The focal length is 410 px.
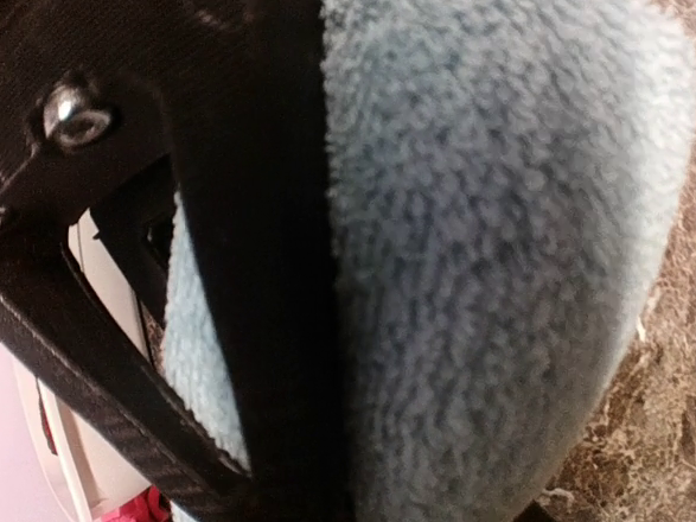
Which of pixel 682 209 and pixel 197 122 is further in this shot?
pixel 682 209

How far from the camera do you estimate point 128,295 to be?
0.235 metres

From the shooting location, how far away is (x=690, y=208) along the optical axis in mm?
68

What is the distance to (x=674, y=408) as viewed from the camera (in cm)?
7.1

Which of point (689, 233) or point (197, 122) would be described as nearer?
point (197, 122)

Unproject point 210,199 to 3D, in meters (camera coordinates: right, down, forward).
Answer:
(-0.010, -0.004, 0.028)

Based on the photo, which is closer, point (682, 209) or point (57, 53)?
point (57, 53)

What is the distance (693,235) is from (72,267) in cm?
11.9

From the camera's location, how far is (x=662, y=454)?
0.237 feet

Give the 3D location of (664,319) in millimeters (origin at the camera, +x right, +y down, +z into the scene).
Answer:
(73, 14, 74)

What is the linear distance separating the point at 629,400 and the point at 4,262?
124 mm

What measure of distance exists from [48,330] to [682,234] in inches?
4.58

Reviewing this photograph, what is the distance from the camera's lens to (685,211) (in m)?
0.069

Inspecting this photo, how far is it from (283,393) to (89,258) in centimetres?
23.8

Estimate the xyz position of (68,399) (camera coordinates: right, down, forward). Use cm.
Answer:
(-3.6, 1.8, 4.2)

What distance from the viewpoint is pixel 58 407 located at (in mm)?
166

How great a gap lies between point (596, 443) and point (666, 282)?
4.4 centimetres

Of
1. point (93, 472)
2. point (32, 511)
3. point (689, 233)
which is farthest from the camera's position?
point (32, 511)

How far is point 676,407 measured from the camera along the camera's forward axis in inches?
2.80

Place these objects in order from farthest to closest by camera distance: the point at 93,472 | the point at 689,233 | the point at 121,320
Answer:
the point at 121,320, the point at 93,472, the point at 689,233

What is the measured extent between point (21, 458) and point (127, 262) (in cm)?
50.6

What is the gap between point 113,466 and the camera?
7.34 inches

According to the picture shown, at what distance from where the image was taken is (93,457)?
17.5cm
